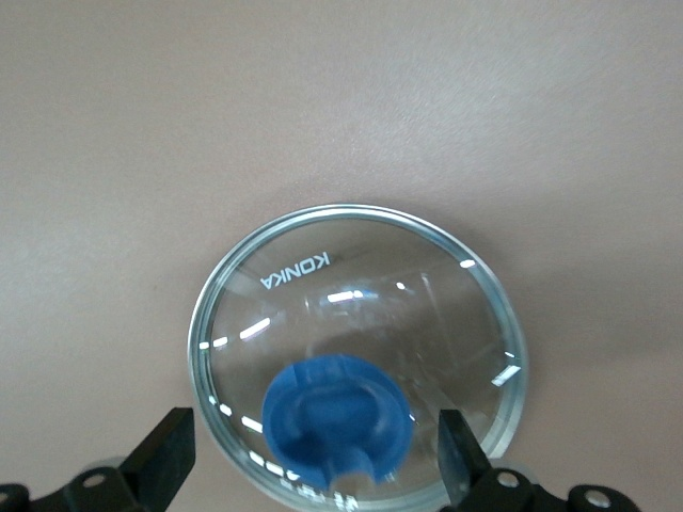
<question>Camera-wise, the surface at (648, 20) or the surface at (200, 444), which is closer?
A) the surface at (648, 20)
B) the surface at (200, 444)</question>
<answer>A</answer>
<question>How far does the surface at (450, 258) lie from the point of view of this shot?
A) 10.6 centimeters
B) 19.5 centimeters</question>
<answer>B</answer>
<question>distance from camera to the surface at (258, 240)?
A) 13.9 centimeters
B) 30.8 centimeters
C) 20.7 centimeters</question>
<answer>C</answer>
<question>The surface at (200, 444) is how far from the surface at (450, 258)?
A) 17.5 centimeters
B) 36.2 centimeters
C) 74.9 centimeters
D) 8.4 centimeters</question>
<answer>A</answer>
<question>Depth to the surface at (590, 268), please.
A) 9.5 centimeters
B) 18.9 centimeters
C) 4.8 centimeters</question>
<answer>B</answer>
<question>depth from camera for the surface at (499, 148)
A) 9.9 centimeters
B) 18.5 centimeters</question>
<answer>B</answer>
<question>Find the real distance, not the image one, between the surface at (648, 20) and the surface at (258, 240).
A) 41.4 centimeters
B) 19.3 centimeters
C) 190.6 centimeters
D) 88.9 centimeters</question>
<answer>B</answer>
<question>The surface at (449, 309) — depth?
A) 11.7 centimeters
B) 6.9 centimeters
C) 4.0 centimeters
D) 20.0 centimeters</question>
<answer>D</answer>
